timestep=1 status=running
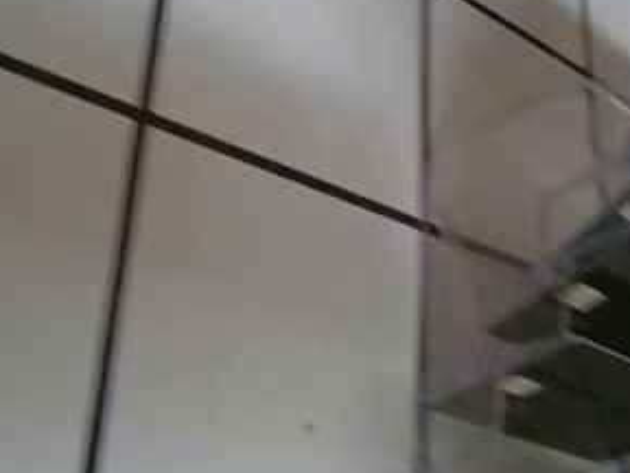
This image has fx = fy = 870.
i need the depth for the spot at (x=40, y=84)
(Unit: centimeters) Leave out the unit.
20.3
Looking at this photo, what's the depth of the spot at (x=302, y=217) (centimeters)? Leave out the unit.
24.3
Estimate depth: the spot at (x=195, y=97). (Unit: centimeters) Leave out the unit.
23.0
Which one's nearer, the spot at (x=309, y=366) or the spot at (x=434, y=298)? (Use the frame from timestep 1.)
spot at (x=309, y=366)
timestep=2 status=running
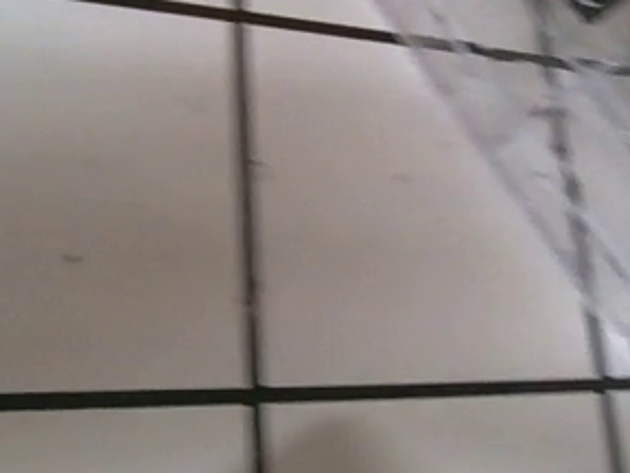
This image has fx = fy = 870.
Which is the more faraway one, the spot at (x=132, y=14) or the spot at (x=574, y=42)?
spot at (x=574, y=42)
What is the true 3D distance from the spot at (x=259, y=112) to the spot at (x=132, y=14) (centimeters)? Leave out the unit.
4.1
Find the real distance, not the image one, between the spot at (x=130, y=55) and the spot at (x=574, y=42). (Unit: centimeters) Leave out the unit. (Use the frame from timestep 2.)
14.0
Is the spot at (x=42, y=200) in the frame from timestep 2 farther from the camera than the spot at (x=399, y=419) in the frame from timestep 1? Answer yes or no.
no
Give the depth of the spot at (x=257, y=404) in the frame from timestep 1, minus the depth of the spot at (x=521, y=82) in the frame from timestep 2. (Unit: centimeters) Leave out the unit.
-4.2
